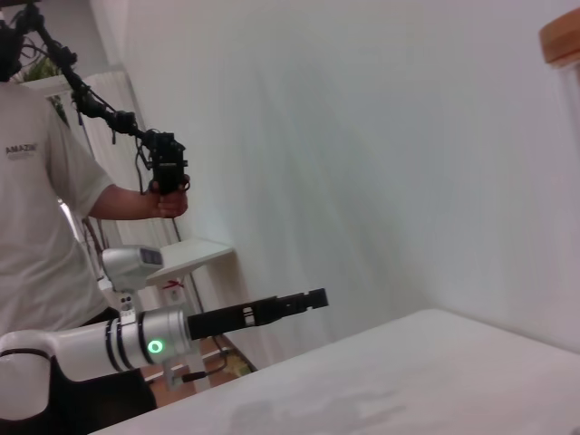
Relative to the camera, the point at (323, 23) sits at a depth of 1.010 m.
The z-distance from the camera to the point at (256, 381) is 0.858 m.
The distance between the camera and the point at (231, 91) comes out to 1.568 m.
Along the camera's viewing axis, the point at (406, 409) is 0.679 m out.
